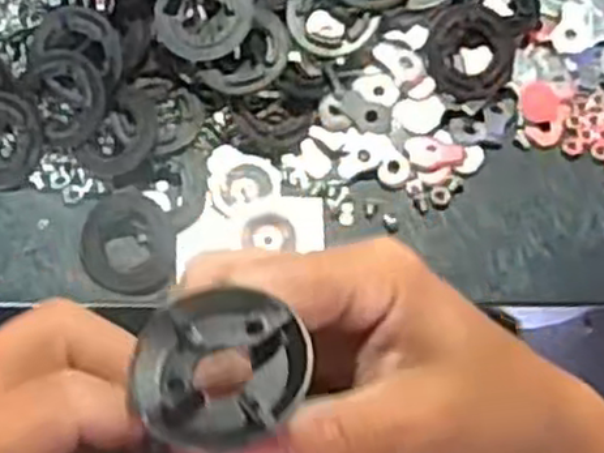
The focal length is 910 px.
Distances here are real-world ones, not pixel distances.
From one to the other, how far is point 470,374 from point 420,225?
8.91 inches

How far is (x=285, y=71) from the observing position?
1.580 feet

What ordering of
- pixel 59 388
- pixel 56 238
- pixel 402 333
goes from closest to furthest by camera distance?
1. pixel 59 388
2. pixel 402 333
3. pixel 56 238

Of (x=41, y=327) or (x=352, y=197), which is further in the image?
(x=352, y=197)

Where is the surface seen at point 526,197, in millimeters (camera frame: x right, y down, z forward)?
(117, -14, 491)

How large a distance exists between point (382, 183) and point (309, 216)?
0.139 feet

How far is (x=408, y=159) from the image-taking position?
0.488 metres

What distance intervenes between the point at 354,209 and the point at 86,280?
142 millimetres

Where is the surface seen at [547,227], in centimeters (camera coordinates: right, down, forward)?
(12.6, 0.1, 48.5)

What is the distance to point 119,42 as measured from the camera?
0.469 meters

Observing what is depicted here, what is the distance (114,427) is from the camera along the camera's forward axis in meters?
0.217

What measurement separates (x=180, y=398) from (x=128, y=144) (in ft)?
0.924

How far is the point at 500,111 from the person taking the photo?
503mm

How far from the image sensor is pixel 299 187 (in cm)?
48.0

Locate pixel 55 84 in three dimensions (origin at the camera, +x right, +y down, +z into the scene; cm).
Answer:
(-12.6, -7.2, 47.0)

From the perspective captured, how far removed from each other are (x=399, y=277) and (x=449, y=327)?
20mm

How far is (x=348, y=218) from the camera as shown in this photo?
478mm

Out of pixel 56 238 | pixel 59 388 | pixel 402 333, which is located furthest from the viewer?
pixel 56 238

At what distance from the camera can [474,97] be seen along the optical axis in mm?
501

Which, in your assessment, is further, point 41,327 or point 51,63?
point 51,63

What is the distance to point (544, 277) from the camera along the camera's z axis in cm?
47.3

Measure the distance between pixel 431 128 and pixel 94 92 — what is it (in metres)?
0.176

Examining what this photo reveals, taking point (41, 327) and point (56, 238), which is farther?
point (56, 238)
